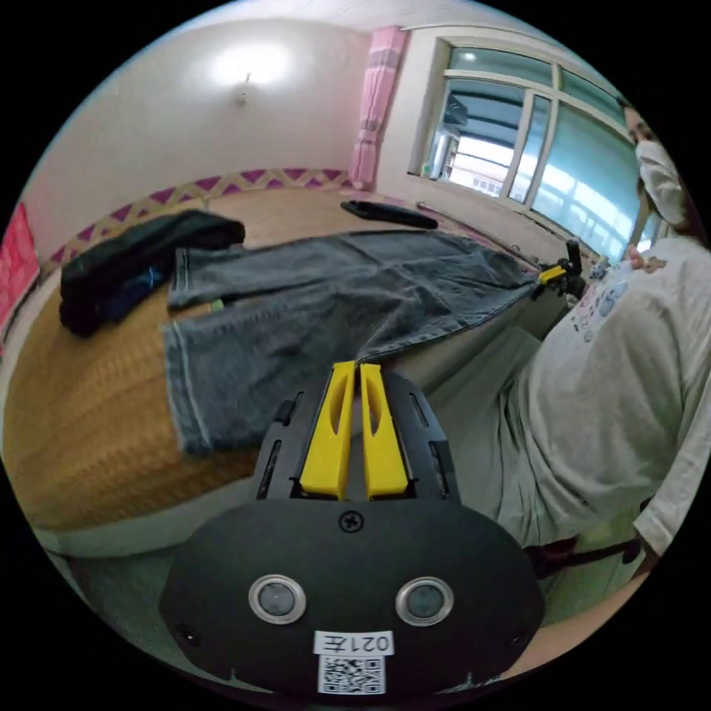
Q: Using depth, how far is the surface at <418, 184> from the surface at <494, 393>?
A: 238.7 cm.
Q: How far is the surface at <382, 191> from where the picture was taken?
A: 215.2 cm.
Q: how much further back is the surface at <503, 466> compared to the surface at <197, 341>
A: 15.7 cm.
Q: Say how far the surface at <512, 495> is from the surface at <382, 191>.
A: 307.7 cm.
